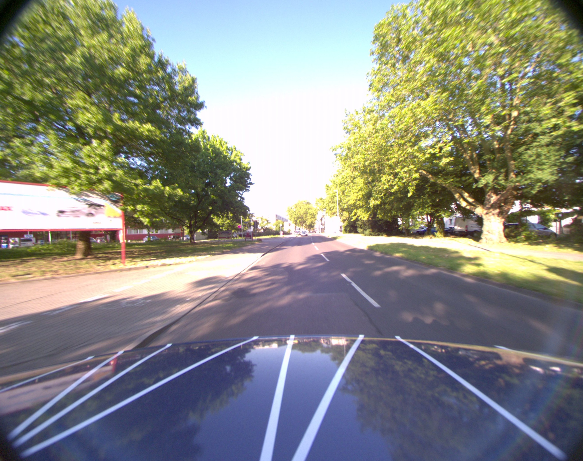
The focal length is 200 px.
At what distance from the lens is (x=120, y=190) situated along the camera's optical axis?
7.54 m

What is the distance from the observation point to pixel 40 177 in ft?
21.0

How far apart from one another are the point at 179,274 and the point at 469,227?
1149 inches

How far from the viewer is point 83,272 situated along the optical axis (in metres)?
8.17

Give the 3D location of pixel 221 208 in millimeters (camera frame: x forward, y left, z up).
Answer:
(20051, 6997, 2355)

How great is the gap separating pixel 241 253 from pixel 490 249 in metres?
15.6

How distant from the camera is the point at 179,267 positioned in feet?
31.5

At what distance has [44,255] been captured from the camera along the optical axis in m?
12.5

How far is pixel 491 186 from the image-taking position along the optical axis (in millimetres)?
14910

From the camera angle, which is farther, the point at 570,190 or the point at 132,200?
the point at 570,190

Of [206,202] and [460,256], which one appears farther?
[206,202]

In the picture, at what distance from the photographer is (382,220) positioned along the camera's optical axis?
32996mm

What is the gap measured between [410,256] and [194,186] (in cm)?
1323

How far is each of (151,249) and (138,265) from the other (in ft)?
25.2

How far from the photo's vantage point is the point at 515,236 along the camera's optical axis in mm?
17882

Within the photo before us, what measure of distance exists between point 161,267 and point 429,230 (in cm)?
3187

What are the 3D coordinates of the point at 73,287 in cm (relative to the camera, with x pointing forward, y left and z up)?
(641, 686, -171)

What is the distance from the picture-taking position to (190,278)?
24.8 feet

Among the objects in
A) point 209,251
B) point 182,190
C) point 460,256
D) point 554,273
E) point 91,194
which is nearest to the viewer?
point 554,273

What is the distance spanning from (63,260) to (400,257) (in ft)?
57.1

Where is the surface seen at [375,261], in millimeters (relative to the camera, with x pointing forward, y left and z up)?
(10103, -4089, -1392)

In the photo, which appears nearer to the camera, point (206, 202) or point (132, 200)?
point (132, 200)

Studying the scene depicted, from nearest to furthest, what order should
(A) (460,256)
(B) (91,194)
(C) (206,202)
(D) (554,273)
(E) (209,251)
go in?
(D) (554,273) < (B) (91,194) < (A) (460,256) < (E) (209,251) < (C) (206,202)
